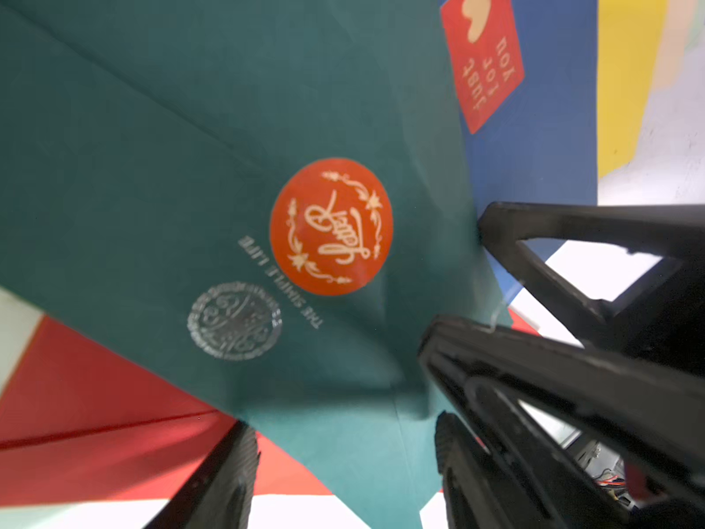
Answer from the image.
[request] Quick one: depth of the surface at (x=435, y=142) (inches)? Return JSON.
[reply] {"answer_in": 3.5}
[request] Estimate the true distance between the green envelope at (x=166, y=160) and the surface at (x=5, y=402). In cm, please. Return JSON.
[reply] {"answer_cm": 6.0}
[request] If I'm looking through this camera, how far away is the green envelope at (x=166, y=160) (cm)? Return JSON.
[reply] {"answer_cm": 6.2}
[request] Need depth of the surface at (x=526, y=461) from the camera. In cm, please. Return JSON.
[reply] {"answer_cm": 6.6}
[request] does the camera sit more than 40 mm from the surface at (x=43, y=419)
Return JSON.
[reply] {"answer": true}
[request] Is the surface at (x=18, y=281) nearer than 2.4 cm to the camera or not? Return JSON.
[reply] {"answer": false}
